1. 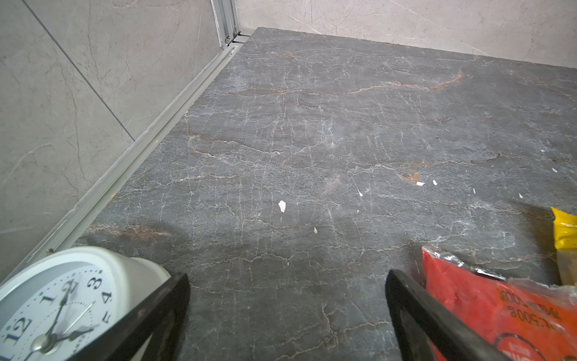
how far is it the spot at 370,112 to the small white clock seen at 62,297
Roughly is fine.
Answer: That's roughly 29 cm.
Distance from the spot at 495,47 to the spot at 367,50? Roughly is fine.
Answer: About 21 cm.
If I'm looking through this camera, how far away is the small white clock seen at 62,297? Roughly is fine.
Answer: About 10 cm from the camera.
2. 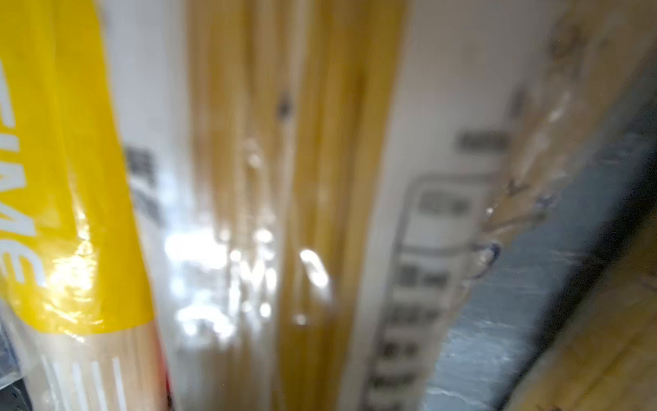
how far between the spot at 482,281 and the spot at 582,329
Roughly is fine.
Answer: Close to 3 cm.
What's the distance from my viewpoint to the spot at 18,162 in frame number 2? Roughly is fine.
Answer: I'd estimate 5 cm.
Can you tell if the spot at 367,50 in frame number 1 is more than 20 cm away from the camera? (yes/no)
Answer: Yes
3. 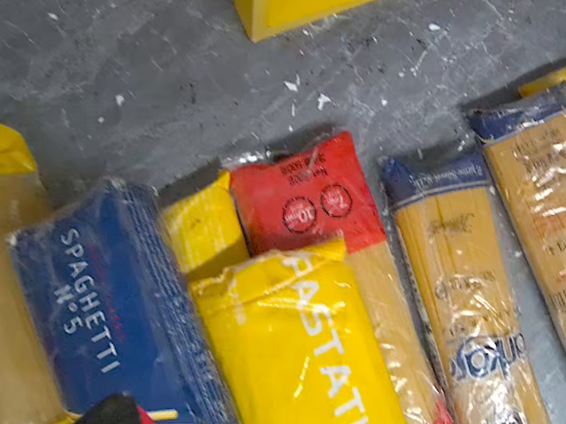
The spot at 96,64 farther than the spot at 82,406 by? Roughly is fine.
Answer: 8 cm behind.
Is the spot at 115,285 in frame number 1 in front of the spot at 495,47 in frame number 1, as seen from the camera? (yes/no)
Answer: Yes
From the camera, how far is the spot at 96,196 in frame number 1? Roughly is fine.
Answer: Maybe 24 cm.
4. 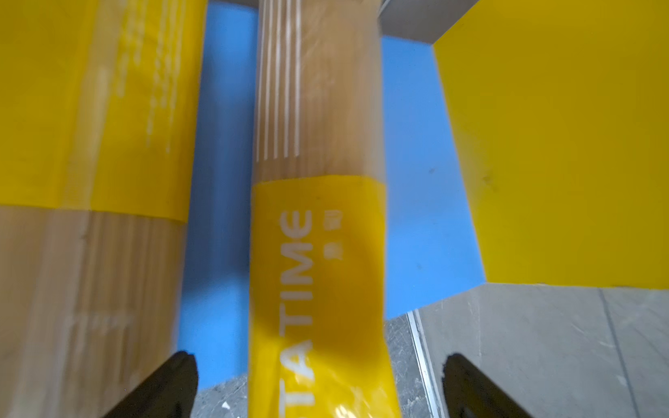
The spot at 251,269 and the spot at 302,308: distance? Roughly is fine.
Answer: Approximately 3 cm.
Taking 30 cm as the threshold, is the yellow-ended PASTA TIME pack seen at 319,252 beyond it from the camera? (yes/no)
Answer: No
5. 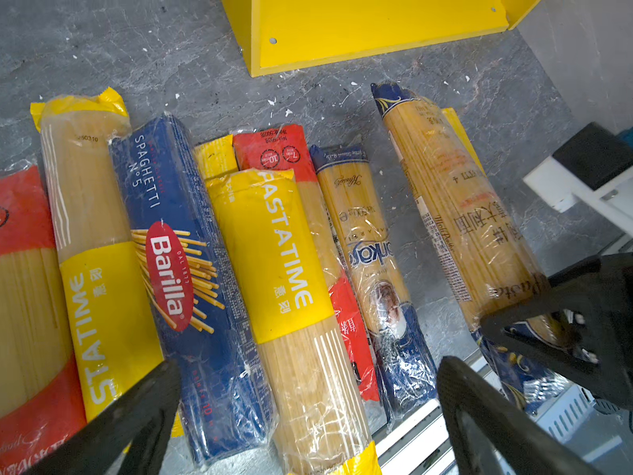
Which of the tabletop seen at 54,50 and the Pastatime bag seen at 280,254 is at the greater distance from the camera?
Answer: I'd go with the tabletop.
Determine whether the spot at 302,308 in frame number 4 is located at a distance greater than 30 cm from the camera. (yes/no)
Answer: No
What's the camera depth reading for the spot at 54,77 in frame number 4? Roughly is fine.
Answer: 10 cm, roughly.
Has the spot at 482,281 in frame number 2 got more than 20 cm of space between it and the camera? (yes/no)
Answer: No
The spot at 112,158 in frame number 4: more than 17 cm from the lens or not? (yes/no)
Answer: No
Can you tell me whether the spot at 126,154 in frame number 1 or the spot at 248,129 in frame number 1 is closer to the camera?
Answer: The spot at 248,129 in frame number 1 is closest.
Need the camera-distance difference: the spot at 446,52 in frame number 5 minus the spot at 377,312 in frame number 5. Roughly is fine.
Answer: By about 16 cm.
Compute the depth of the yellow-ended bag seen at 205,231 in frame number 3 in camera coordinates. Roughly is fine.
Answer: Roughly 34 cm.
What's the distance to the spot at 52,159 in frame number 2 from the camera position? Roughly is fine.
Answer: 5 cm.
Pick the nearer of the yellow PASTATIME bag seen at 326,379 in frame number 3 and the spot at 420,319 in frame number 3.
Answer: That's the yellow PASTATIME bag seen at 326,379 in frame number 3.
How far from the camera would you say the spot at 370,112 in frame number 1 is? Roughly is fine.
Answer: It's 25 cm away.
